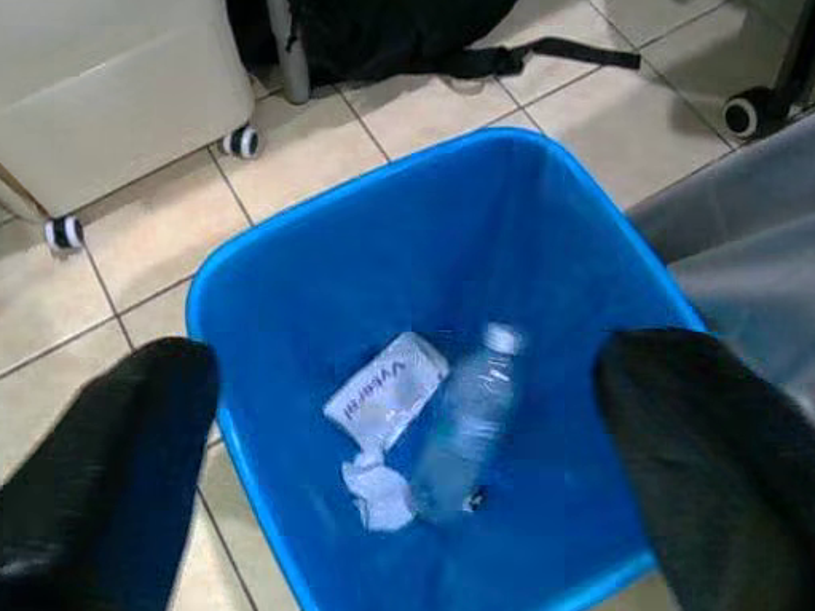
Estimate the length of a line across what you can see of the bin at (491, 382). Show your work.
Actual size ≈ 26.5 cm
Edges: (252, 502), (676, 290)
Size in pixels = √((676 - 252)² + (502 - 290)²) = 474 px
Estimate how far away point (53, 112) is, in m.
0.64
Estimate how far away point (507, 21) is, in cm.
90.6
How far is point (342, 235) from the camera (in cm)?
43.6
